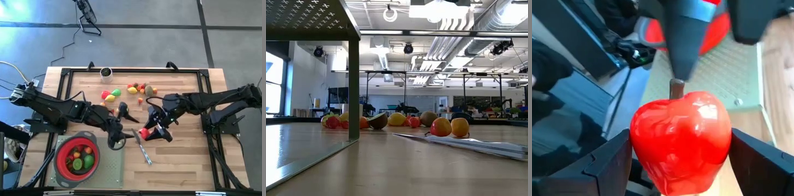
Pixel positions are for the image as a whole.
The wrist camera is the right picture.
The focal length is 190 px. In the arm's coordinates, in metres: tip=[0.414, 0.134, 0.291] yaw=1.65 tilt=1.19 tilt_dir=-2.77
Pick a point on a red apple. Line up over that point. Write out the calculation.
Red apple: at (679, 141)
Where the gripper would land: (682, 135)
Error right in the picture ≈ 0.009 m
Error up in the picture ≈ -0.016 m
Picture right, in the arm's axes = (cos(yaw), sin(yaw)) = (cos(1.65), sin(1.65)) = (-0.079, 0.997)
Picture up, in the arm's axes = (-sin(yaw), cos(yaw)) = (-0.997, -0.079)
Move = error right × picture right + error up × picture up = 0.009 × (-0.079, 0.997) + (-0.016) × (-0.997, -0.079) = (0.015, 0.010) m
Goal = tip + move = (0.414, 0.134) + (0.015, 0.010) = (0.429, 0.144) m
Distance to move = √(0.015² + 0.010²) = 0.018 m
Lined up already (within 0.02 m)? 0.018 < 0.02, so yes
